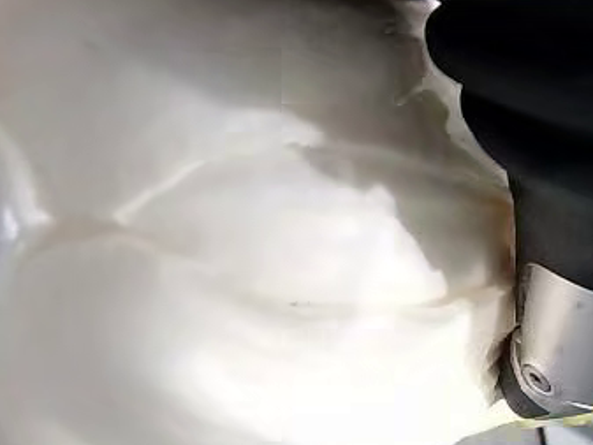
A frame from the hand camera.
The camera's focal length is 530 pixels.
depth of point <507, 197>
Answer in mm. Depth: 85 millimetres.
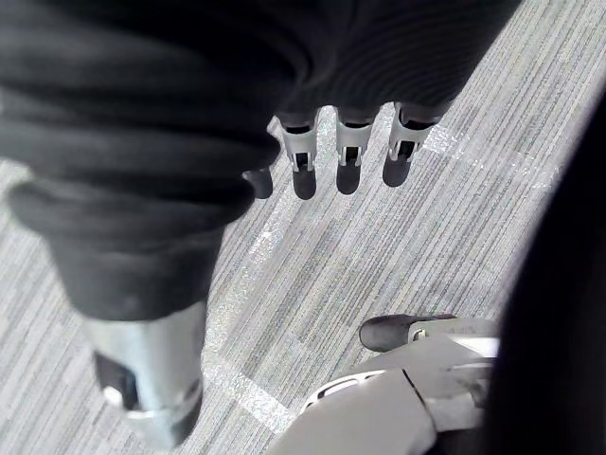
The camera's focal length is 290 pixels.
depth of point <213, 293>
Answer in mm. Depth: 681 millimetres.
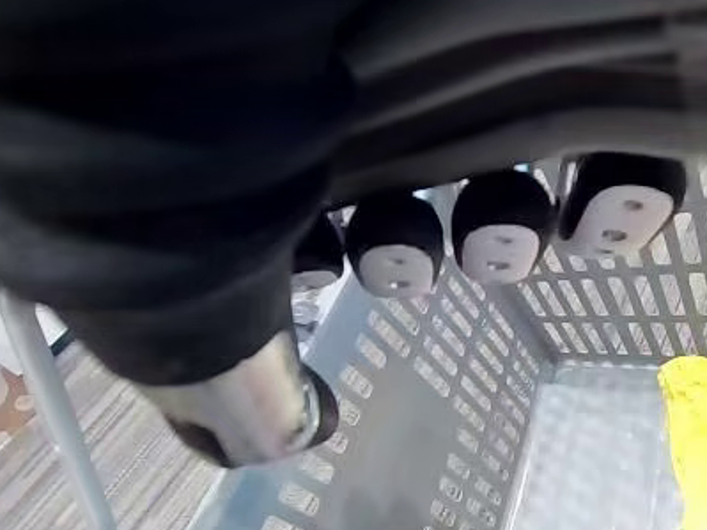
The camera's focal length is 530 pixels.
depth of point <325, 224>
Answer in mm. Depth: 106 millimetres.
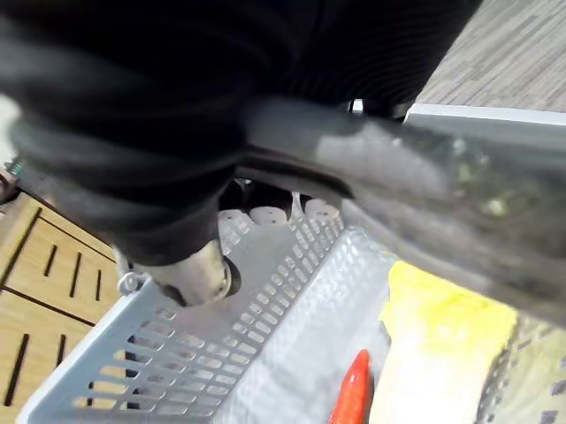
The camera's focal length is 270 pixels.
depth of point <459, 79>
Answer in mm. Depth: 1033 millimetres.
